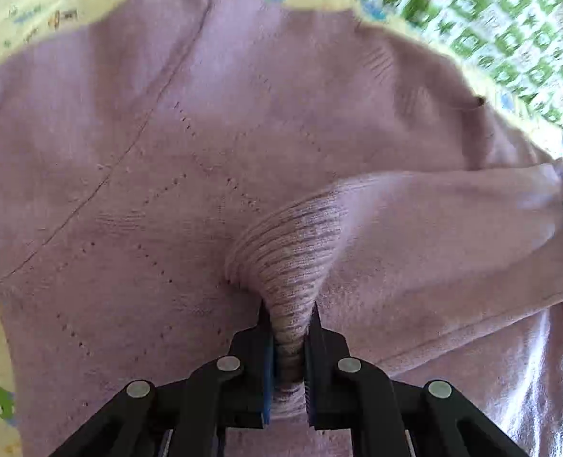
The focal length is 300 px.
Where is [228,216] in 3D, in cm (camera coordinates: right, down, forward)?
(-2.4, -0.6, 13.3)

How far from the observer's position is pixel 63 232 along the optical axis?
0.11 meters

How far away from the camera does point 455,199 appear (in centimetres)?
15.6

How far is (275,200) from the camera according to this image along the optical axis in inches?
5.46

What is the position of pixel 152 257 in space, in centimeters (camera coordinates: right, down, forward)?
(-5.6, 1.2, 11.9)

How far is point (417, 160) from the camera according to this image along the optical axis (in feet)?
0.55

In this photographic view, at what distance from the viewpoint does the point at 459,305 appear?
138mm

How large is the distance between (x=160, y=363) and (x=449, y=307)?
0.14 metres

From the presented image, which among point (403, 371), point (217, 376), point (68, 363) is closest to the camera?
point (217, 376)

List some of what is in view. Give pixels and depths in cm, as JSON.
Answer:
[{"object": "small pink knit sweater", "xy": [180, 159], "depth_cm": 13.9}]

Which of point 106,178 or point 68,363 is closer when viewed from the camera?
point 68,363

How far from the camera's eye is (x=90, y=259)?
0.11 meters

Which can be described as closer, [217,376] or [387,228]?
[217,376]

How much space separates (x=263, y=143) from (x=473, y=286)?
14.8 cm

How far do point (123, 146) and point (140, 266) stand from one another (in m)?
0.07

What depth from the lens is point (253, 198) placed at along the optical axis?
0.454 ft

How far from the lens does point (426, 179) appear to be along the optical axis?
15.2 centimetres

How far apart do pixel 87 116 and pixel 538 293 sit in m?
0.32
